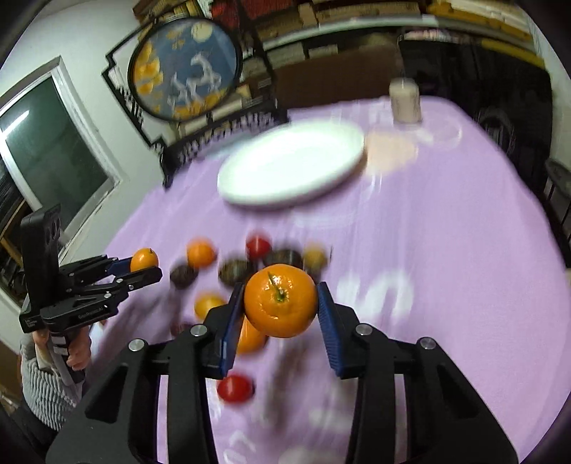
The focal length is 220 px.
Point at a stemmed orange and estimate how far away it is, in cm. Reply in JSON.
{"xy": [280, 307], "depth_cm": 9.9}
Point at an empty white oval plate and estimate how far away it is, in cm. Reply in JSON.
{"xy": [291, 168], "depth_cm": 36.5}
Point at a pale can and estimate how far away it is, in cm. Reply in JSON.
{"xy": [405, 100], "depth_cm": 31.7}
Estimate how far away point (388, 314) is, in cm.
15.9
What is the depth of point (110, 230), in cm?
107.6
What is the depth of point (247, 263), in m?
0.232
